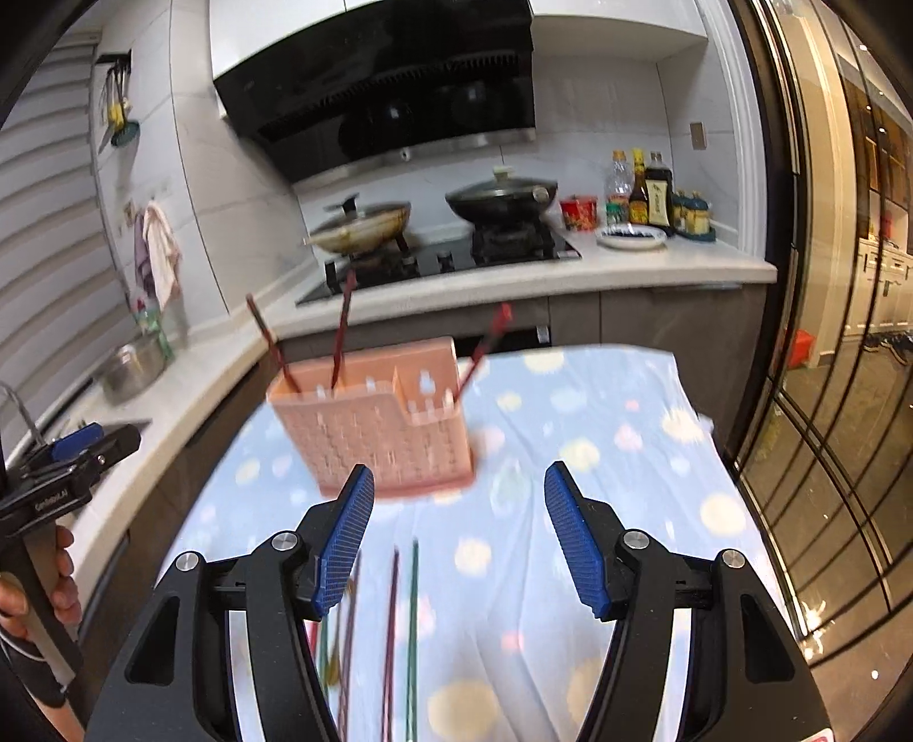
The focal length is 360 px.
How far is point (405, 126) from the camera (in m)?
0.90
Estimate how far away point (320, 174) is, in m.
1.03
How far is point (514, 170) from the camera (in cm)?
105.7
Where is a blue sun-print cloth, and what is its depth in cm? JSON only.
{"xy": [512, 653], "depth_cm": 21.2}
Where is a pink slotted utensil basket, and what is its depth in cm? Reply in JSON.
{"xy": [391, 415], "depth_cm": 30.5}
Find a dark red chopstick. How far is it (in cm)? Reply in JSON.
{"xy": [340, 333], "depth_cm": 32.9}
